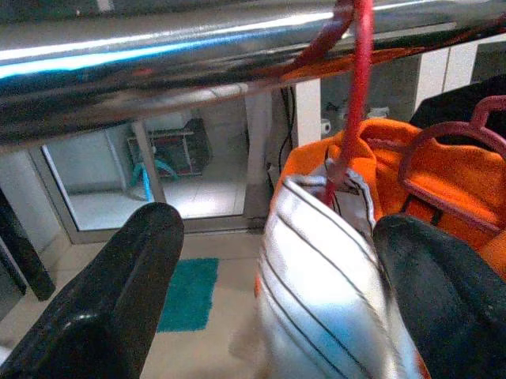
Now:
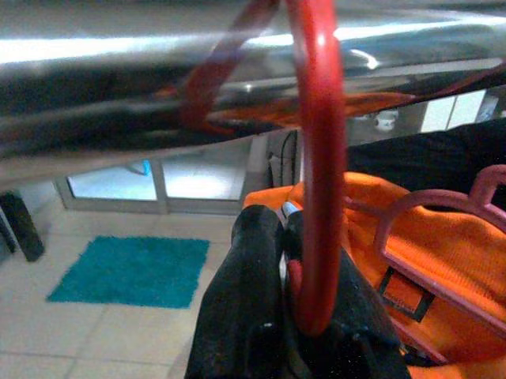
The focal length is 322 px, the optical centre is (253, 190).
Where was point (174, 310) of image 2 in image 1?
[191, 333]
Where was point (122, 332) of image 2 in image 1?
hidden
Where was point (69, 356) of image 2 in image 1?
out of view
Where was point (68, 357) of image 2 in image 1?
out of view
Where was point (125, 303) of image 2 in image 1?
hidden
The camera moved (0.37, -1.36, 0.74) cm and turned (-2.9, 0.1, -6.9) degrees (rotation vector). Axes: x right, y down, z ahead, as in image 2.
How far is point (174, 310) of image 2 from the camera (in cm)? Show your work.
In image 1: (191, 333)
Lens distortion: small
With the camera's turn undone = (191, 333) rotated by (2.9, -0.1, 6.9) degrees = (176, 306)
Disparity in y = 306 - 310 = -4 px, too small to triangulate
Depth ≈ 98.4 cm
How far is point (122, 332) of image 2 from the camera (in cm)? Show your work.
In image 1: hidden, so can't triangulate
Depth ≈ 93.4 cm
